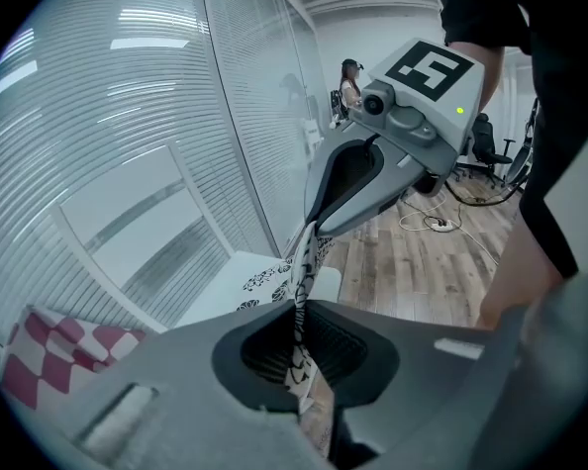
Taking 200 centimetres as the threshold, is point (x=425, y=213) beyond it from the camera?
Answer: no
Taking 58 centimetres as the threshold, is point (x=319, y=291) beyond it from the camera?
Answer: no
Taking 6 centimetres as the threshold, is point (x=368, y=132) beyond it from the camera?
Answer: yes
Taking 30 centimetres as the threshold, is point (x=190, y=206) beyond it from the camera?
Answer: yes
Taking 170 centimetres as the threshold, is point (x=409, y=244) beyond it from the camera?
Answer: no
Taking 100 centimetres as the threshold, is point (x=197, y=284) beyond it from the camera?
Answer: no
